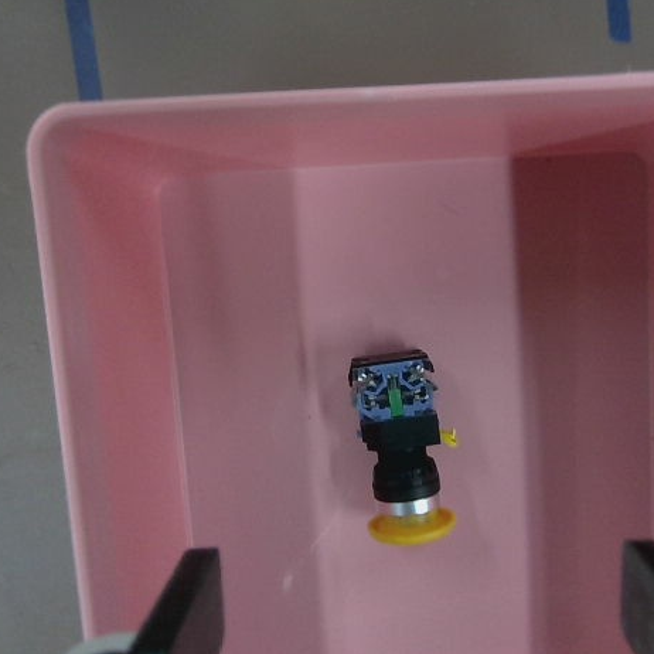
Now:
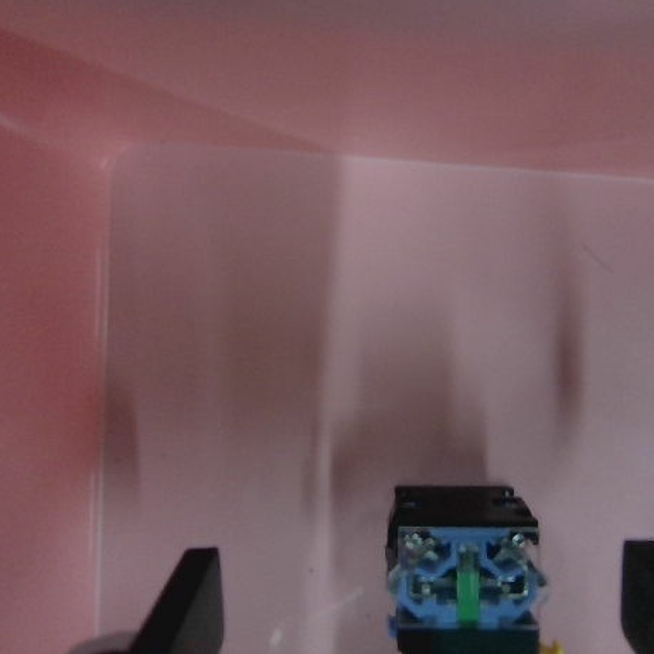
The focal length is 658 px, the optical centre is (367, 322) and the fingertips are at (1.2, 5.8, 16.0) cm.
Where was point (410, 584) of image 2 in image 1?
[363, 400]
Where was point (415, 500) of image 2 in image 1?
[361, 359]
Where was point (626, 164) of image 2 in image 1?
[454, 153]
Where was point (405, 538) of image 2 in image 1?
[357, 375]
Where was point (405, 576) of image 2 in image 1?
[359, 396]
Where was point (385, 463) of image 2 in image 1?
[343, 349]
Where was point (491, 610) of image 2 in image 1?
[410, 408]
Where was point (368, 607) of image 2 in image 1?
[347, 434]
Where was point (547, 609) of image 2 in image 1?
[440, 403]
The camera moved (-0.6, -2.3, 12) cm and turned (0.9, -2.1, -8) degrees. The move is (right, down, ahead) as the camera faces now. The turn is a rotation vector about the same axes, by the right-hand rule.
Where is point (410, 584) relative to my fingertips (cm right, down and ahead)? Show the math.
Match in image 1: (363, 400)
Lens distortion: small
With the camera's turn undone = (363, 400) rotated by (-0.9, 2.1, 8) degrees = (375, 411)
Disparity in y = 411 - 584 = -173 px
Pixels from centre = 411 - 322 = 89 px
Depth = (focal length × move down - pixels from centre × move ahead) / disparity = (658 × (-2.3) - 89 × 12) / (-173) = (-1513.4 - 1068) / (-173) = -2581.4 / (-173) = 14.9 cm
Right of the camera = (x - centre x) × depth / focal length = (410 - 367) × 14.9 / 658 = 1.0 cm
Down from the camera = (y - centre y) × depth / focal length = (584 - 322) × 14.9 / 658 = 5.9 cm
Offset = (right, down, depth) - fingertips = (1.0, 5.9, 14.9) - (1.2, 5.8, 16.0) = (-0.2, 0.1, -1.1) cm
If I closed now, would that point be between the fingertips? yes
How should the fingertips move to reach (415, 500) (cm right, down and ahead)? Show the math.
Match in image 1: (361, 359)
Lens distortion: small
With the camera's turn undone = (361, 359) rotated by (-0.9, 2.1, 8) degrees = (379, 370)
Disparity in y = 370 - 500 = -130 px
Pixels from centre = 370 - 322 = 48 px
Depth = (focal length × move down - pixels from centre × move ahead) / disparity = (658 × (-2.3) - 48 × 12) / (-130) = (-1513.4 - 576) / (-130) = -2089.4 / (-130) = 16.1 cm
Right of the camera = (x - centre x) × depth / focal length = (415 - 367) × 16.1 / 658 = 1.2 cm
Down from the camera = (y - centre y) × depth / focal length = (500 - 322) × 16.1 / 658 = 4.4 cm
Offset = (right, down, depth) - fingertips = (1.2, 4.4, 16.1) - (1.2, 5.8, 16.0) = (0.0, -1.4, 0.1) cm
If I closed now, would that point be between the fingertips? maybe
